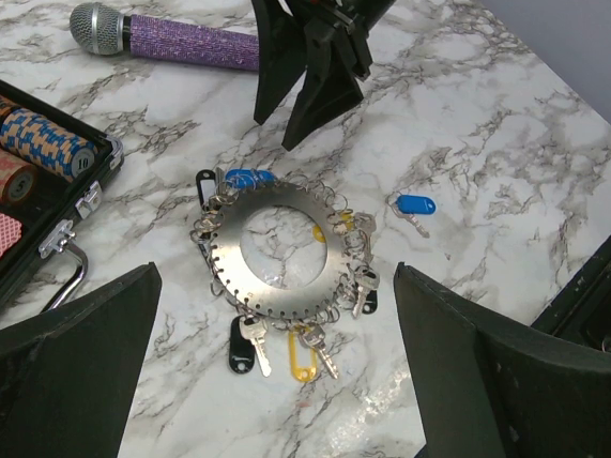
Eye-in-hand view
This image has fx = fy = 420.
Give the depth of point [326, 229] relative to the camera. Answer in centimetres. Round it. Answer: Around 42 centimetres
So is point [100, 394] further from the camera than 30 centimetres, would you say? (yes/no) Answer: No
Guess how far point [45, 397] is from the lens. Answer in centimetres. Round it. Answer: Around 8 centimetres
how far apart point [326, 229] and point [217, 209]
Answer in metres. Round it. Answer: Around 0.11 metres
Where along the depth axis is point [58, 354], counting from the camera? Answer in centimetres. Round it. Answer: Around 9 centimetres
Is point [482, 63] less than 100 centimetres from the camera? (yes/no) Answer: Yes
